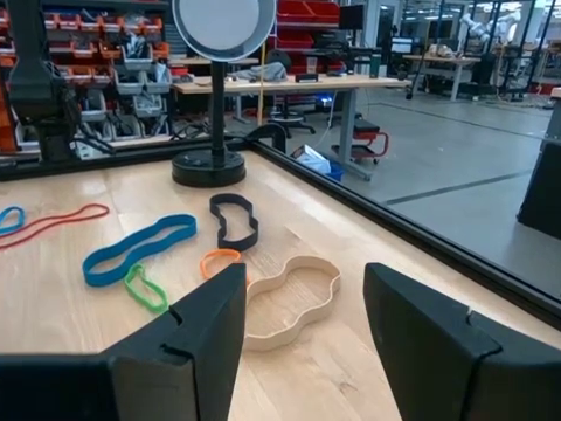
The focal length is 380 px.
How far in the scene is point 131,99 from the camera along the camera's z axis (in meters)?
2.133

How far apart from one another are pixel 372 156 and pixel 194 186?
2859 millimetres

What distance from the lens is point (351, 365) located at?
0.286m

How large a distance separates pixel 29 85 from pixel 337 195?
0.505 m

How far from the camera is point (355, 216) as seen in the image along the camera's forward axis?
0.520 metres

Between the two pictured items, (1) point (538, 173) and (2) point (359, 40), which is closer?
(1) point (538, 173)

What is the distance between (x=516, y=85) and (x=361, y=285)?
19.179 feet

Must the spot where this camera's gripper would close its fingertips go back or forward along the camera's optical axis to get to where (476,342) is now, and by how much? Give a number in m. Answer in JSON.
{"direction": "back", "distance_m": 0.046}

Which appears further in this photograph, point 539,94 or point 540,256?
point 539,94

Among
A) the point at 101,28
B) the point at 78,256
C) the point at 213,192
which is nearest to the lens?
the point at 78,256

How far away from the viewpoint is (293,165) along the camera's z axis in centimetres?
67.6

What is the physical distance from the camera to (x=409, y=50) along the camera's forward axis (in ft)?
16.534

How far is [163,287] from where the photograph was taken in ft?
1.200

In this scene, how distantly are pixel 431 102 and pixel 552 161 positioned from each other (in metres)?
3.641

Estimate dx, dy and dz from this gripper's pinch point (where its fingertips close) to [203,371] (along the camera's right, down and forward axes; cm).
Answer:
(-2.0, 0.8, -4.5)

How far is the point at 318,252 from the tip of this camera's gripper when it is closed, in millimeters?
328

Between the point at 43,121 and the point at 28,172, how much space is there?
9.0cm

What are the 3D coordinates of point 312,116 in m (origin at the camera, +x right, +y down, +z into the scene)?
(0.310, -0.921, 3.748)

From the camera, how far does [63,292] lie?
0.352 m

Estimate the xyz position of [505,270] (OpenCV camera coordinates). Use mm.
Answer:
(224, 60, 385)

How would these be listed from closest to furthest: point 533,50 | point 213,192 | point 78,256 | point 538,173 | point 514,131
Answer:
point 78,256
point 213,192
point 538,173
point 514,131
point 533,50

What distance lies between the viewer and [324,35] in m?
4.439

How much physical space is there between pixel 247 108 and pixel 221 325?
3499 mm

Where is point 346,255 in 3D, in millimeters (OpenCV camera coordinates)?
(74, 51, 432)

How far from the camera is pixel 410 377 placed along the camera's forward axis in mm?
81

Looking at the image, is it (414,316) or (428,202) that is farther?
(428,202)

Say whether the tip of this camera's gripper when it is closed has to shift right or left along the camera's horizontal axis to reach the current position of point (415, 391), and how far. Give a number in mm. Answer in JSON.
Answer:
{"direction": "right", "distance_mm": 21}
